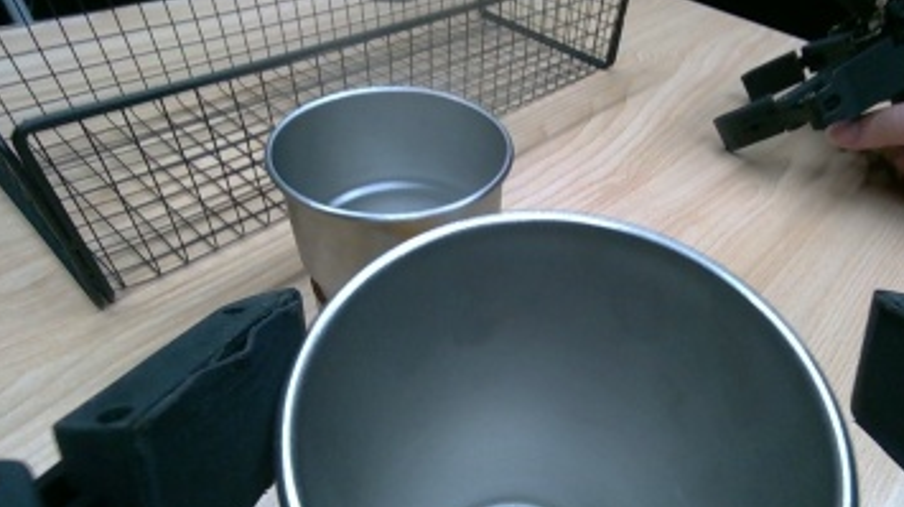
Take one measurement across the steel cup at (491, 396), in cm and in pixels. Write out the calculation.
Actual size ≈ 8.4 cm
Edge pixels: (283, 396), (833, 396)
Apparent size = 833 - 283 = 550 px
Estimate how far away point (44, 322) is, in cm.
21.5
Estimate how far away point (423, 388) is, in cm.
12.9
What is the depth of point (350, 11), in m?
0.47
